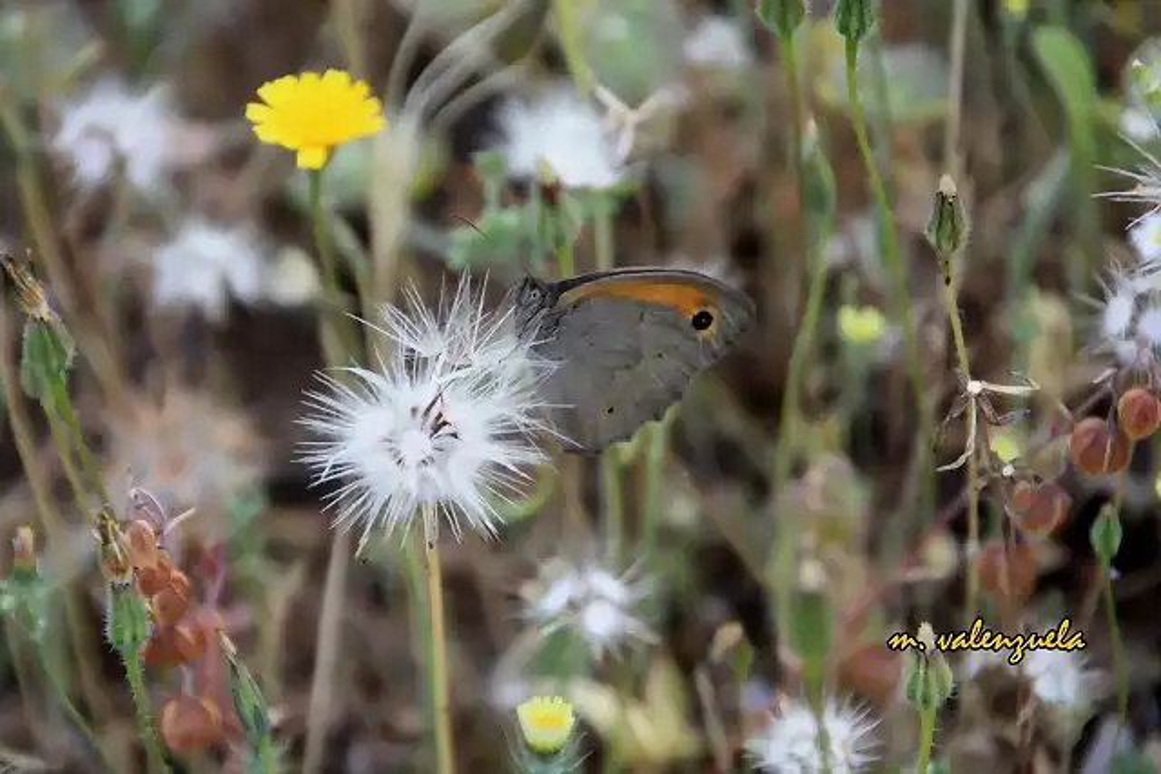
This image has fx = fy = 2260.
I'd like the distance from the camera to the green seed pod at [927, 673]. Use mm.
Approx. 237 millimeters
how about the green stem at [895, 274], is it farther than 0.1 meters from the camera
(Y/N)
Y
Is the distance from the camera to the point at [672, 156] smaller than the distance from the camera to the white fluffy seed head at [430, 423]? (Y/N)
N
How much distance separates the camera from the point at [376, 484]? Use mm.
Approx. 253 millimeters
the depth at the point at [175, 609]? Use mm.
Approx. 256 millimeters
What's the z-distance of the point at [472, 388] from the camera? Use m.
Approx. 0.261 meters
